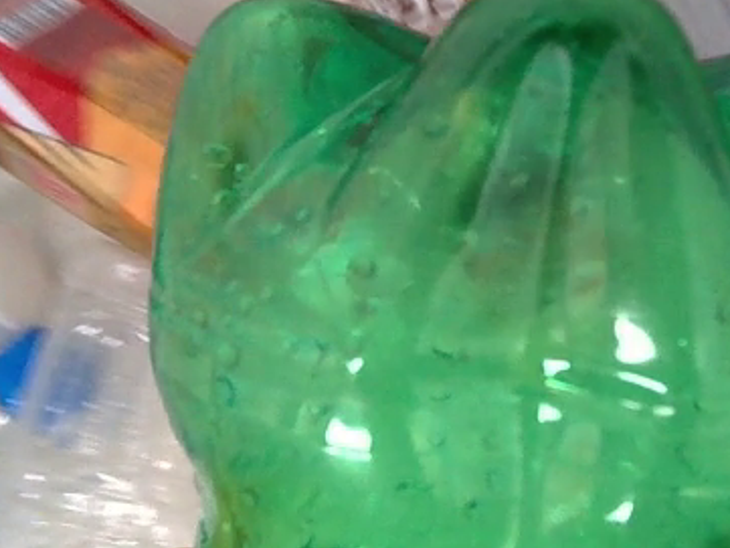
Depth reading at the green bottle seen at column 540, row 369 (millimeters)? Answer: 61 mm.
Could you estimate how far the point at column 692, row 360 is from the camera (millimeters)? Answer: 61 mm.
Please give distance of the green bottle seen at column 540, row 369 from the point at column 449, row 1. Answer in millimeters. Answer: 150 mm.
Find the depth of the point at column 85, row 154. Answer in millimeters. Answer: 219 mm.
